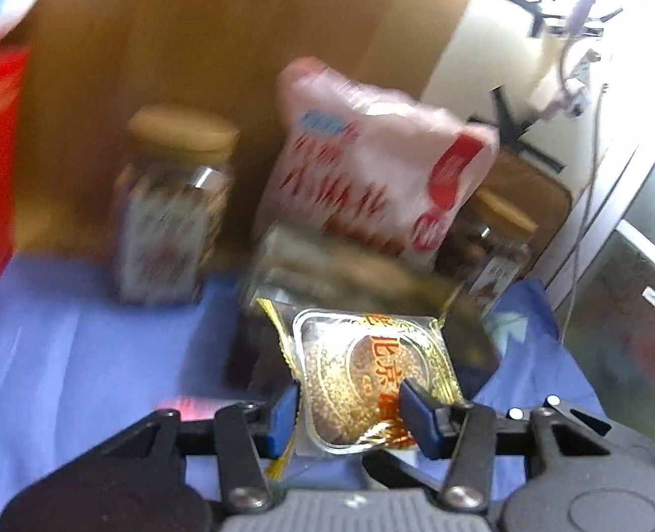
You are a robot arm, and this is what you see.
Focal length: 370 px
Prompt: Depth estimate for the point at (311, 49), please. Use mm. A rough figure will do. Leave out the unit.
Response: 298

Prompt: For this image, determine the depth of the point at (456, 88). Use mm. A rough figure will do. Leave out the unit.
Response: 370

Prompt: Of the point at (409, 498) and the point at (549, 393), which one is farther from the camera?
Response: point at (549, 393)

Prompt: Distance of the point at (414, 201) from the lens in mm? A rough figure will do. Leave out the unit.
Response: 347

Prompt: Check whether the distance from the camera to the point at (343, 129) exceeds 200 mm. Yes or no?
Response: yes

